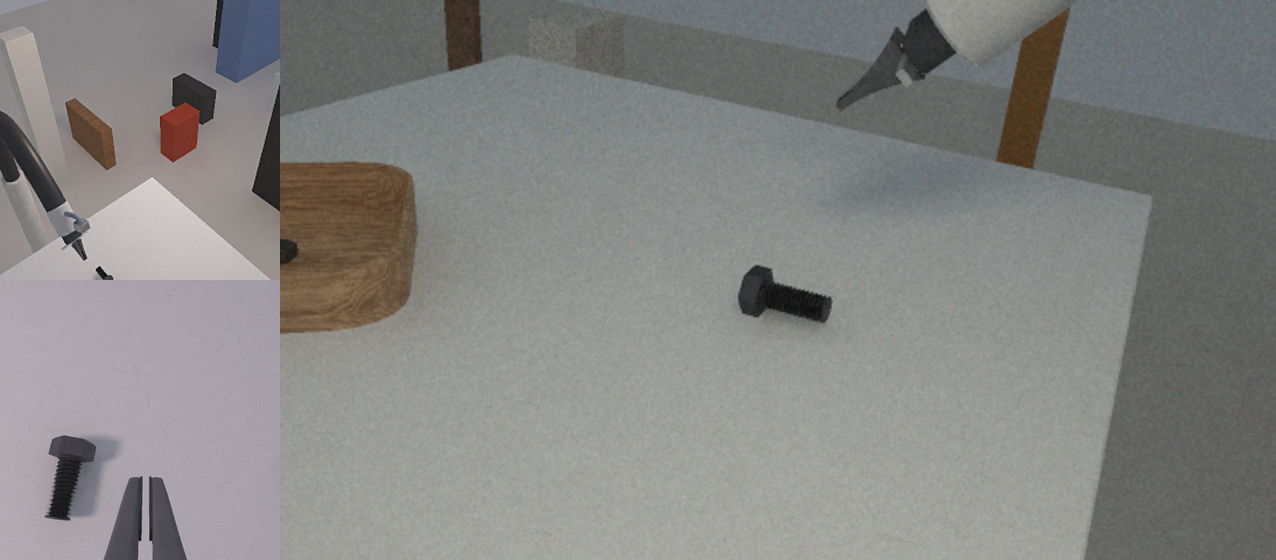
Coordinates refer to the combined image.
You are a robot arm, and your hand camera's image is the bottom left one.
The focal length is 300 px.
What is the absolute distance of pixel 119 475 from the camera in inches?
10.18

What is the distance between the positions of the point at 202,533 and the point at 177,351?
17.7 cm

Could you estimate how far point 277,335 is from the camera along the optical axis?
13.10 inches

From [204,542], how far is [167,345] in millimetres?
192

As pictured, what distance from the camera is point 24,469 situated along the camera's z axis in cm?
24.7

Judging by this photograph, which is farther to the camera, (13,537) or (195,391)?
(195,391)

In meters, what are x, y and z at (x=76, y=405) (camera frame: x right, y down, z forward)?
(-0.057, -0.013, 0.270)

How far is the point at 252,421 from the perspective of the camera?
29.6cm

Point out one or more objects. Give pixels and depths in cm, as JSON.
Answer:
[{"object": "bolt", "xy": [68, 472], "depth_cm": 23.1}]

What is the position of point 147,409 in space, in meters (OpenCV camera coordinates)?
(0.007, -0.010, 0.280)

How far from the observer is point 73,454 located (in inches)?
8.92

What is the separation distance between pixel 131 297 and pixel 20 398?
0.15m

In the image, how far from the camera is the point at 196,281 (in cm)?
33.5

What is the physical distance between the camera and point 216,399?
296 millimetres

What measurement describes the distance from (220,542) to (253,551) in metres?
0.03

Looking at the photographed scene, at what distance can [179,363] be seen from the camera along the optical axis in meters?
0.30
